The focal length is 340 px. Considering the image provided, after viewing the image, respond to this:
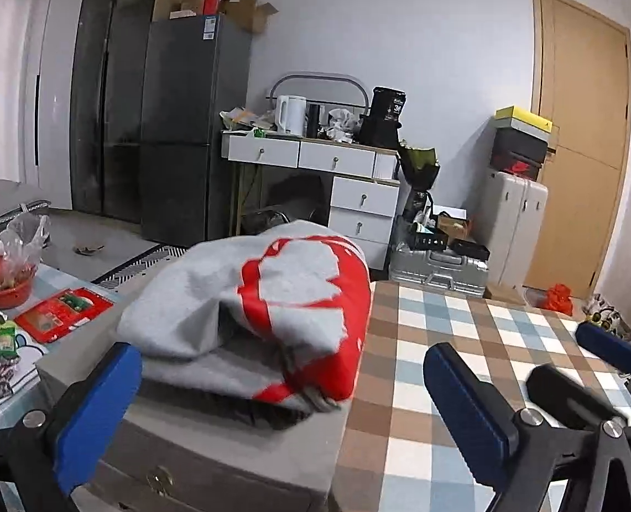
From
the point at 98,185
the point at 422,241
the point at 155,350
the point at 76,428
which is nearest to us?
the point at 76,428

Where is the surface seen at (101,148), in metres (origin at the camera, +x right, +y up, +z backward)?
(-1.293, 0.661, -1.710)

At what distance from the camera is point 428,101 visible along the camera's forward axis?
65.80 inches

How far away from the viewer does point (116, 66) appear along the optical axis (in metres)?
1.497

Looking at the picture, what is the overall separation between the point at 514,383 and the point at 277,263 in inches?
16.30

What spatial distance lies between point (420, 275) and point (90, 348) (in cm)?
121.9

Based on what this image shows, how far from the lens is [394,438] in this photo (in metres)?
0.323

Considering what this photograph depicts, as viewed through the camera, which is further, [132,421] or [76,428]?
[132,421]

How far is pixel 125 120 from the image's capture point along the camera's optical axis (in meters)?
1.613

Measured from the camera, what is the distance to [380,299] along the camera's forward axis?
627 millimetres

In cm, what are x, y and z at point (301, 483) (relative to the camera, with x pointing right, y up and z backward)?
(-0.6, -18.6, -23.5)

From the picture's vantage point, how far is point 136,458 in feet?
0.888

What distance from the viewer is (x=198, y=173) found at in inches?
62.41

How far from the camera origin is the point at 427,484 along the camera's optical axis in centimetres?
26.8

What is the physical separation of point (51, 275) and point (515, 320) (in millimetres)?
1056

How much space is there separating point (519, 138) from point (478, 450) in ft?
5.417

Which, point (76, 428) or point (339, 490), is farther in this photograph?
point (339, 490)

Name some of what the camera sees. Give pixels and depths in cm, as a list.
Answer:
- grey desk (226, 448): 25.3 cm
- folded sweater (259, 310): 22.8 cm
